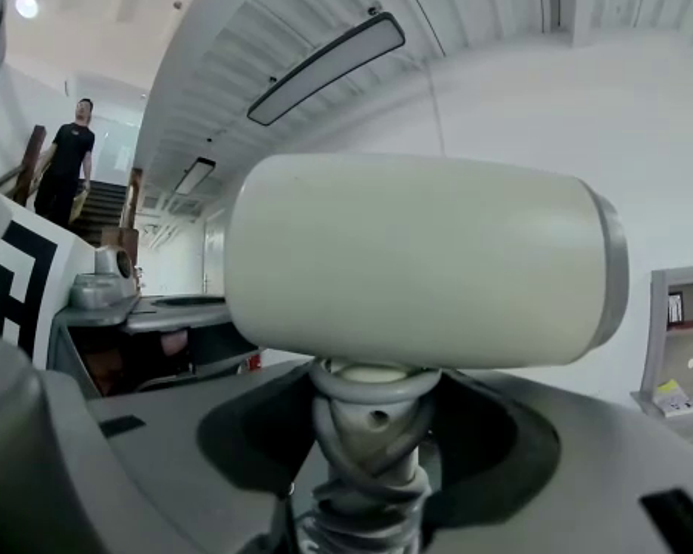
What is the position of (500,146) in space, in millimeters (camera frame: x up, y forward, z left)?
(692, 895, -815)

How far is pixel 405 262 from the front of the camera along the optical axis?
0.053 meters

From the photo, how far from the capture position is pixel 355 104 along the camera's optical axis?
1.506 metres

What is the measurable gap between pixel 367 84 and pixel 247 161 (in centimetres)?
186.2

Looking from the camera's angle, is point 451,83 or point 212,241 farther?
point 212,241

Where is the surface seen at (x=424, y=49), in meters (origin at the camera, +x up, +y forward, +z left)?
(1.551, 0.997, -0.479)

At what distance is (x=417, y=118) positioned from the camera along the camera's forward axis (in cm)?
118.5

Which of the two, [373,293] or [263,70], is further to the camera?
[263,70]

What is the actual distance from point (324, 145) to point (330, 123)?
0.217m

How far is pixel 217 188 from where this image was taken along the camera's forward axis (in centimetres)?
318.2

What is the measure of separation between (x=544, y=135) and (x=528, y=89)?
0.332m

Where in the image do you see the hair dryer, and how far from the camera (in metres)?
[417,260], 0.052 metres

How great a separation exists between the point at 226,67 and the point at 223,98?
1.122 feet

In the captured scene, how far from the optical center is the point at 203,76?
45.88 inches

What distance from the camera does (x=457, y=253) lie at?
0.049 metres

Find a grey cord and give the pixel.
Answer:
[353, 542]

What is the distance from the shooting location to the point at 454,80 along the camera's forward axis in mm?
1000

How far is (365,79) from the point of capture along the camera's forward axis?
1.314 m

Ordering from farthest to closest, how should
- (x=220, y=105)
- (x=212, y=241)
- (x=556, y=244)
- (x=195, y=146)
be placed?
(x=212, y=241) > (x=195, y=146) > (x=220, y=105) > (x=556, y=244)
